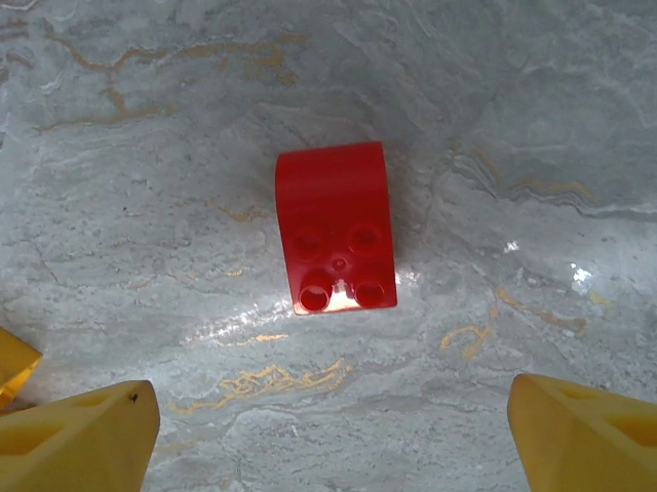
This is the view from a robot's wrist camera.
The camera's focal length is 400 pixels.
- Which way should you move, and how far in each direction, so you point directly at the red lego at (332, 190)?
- left: 0.0 cm, up: 3.8 cm
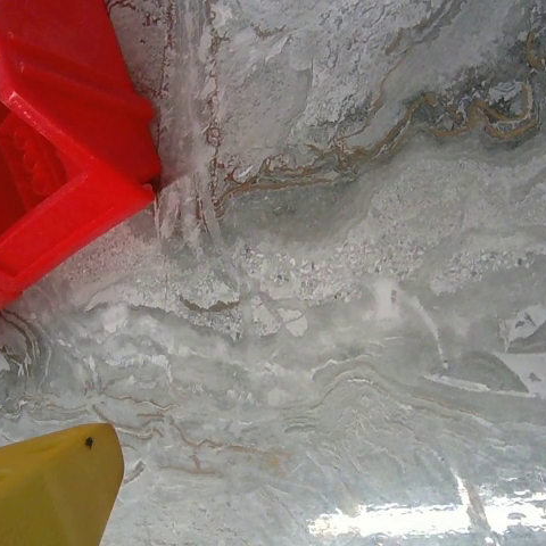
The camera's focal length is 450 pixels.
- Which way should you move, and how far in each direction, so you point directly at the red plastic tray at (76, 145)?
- left: 10.9 cm, up: 4.2 cm
